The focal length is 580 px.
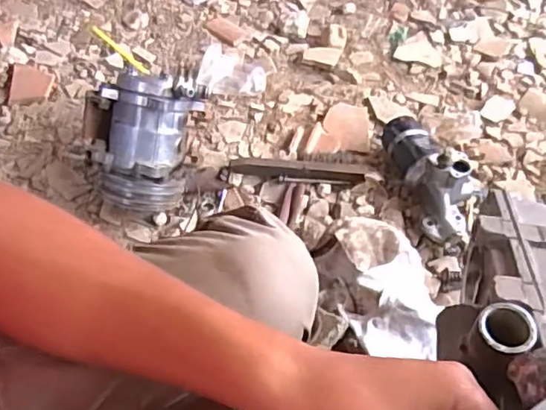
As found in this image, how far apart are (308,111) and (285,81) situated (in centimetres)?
8.3

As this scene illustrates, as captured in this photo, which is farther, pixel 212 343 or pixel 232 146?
pixel 232 146

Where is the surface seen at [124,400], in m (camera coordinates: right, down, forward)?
(-0.092, 0.121, 0.359)

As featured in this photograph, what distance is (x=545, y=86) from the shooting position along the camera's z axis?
119.3 cm

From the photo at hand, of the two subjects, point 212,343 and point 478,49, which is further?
point 478,49

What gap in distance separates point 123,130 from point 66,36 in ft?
1.35

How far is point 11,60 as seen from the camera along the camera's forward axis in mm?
1089

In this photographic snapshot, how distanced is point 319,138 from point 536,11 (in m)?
0.67

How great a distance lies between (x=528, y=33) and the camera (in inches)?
50.52

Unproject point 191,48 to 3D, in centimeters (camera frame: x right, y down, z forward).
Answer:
(-16.6, -31.7, 117.2)

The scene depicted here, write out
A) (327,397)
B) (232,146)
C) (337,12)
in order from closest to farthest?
(327,397), (232,146), (337,12)

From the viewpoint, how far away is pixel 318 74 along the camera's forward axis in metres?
1.15

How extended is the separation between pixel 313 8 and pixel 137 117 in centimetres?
58.5

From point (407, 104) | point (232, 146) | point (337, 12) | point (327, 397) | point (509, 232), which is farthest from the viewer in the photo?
point (337, 12)

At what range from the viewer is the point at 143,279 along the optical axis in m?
0.31

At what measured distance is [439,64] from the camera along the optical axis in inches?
47.45

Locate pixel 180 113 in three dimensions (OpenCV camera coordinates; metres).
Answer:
(-0.139, -0.137, 0.872)

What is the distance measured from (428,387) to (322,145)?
79.1 centimetres

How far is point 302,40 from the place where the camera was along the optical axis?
120.0 centimetres

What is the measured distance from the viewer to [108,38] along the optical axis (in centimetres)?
115.8

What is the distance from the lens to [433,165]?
94.5cm

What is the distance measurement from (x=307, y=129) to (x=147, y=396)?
2.553 ft

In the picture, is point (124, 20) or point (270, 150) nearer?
point (270, 150)
